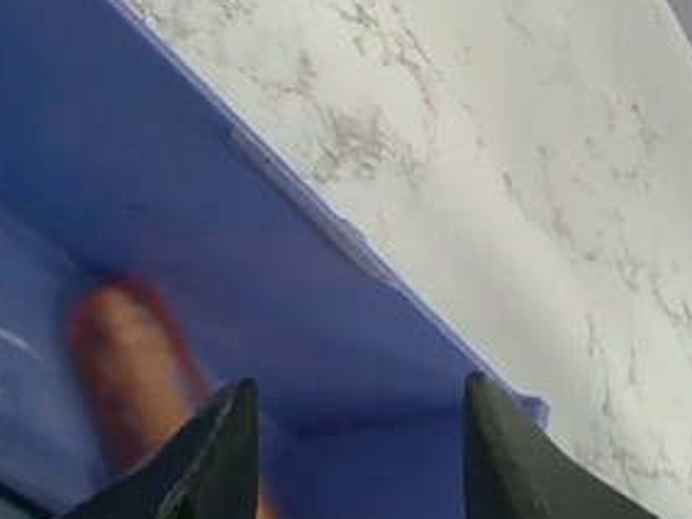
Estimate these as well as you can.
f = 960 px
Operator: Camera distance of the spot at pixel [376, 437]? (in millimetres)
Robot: 230
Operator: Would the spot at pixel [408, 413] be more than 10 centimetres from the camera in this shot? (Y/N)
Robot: Y
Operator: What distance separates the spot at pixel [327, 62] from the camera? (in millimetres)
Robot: 294
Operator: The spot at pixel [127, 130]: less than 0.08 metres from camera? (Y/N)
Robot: N
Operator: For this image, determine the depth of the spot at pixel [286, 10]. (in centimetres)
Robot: 28.4
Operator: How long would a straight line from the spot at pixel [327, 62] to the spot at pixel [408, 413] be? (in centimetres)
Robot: 12.1
